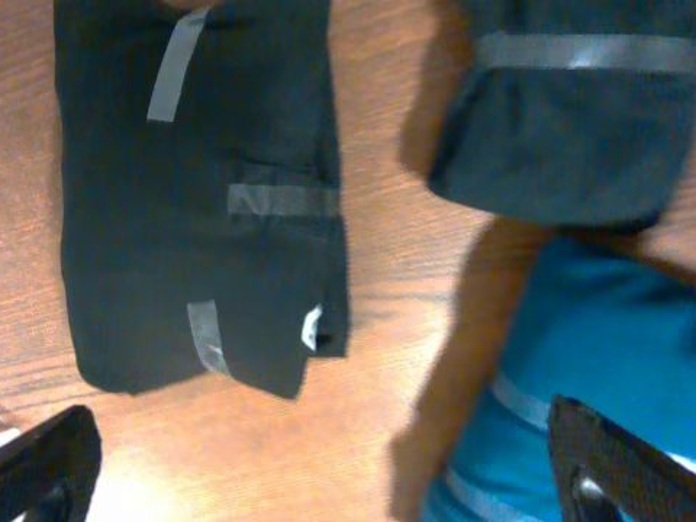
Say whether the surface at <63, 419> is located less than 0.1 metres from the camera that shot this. yes
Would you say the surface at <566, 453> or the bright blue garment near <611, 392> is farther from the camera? Of the surface at <566, 453> and the bright blue garment near <611, 392>, the one sitting further away is the bright blue garment near <611, 392>.
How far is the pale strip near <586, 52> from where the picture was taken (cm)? The depth of the pale strip near <586, 52> is 20.5 centimetres.
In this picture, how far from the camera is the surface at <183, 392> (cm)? The z-distance from the camera to the surface at <183, 392> is 26.4 centimetres.
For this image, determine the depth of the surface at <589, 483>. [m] The surface at <589, 483> appears at a camera distance of 0.086 metres.
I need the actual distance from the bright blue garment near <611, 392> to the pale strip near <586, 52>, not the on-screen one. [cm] The 3D distance between the bright blue garment near <611, 392> and the pale strip near <586, 52> comes to 14.4 centimetres.
